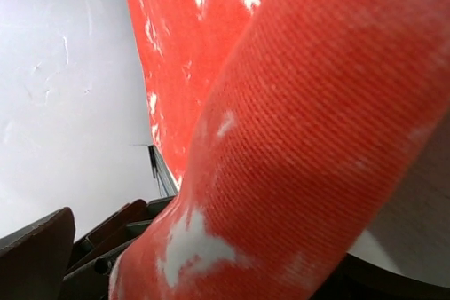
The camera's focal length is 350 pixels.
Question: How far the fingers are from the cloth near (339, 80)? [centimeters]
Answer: 10.3

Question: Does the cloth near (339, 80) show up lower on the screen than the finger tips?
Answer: no

